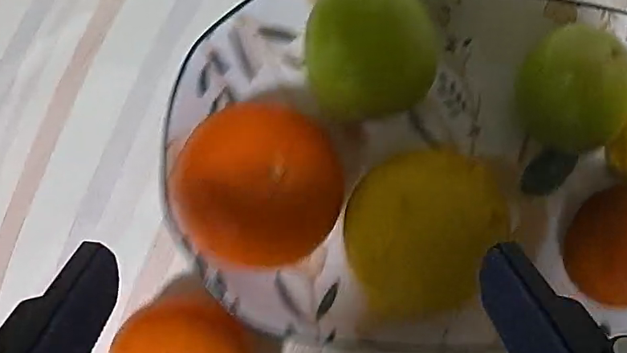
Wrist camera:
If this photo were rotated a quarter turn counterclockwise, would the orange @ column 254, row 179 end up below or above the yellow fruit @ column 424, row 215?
below

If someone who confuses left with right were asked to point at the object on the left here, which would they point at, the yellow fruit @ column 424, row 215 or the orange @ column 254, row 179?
the yellow fruit

